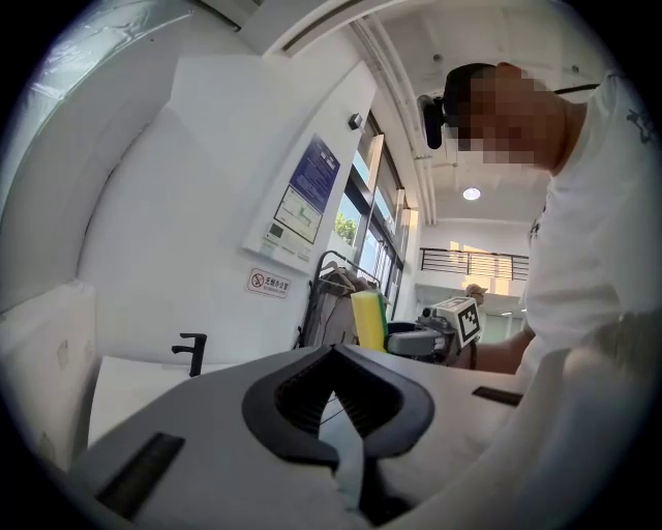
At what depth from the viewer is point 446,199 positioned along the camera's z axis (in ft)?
16.033

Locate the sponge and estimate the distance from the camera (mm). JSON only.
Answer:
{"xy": [367, 319], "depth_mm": 210}

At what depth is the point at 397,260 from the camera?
3.823 m

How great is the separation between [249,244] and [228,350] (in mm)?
511

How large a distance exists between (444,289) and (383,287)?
2.410 meters

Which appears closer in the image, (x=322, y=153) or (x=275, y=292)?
(x=275, y=292)

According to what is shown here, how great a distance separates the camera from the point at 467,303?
0.225 m

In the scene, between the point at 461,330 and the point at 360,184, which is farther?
the point at 360,184

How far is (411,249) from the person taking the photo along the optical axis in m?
4.399

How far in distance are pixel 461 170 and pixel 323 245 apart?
563.7 centimetres

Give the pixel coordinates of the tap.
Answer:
(197, 354)

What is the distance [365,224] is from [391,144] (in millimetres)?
2740

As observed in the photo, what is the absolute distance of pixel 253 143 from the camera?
0.617 meters

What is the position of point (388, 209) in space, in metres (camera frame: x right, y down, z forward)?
(1.317, -1.343, 3.551)

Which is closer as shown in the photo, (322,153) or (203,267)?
(203,267)

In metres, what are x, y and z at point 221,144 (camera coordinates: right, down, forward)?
(-0.495, -0.535, 0.500)

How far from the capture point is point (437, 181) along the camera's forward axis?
4.459 m

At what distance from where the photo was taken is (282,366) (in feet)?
0.234

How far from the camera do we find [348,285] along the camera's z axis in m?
1.032
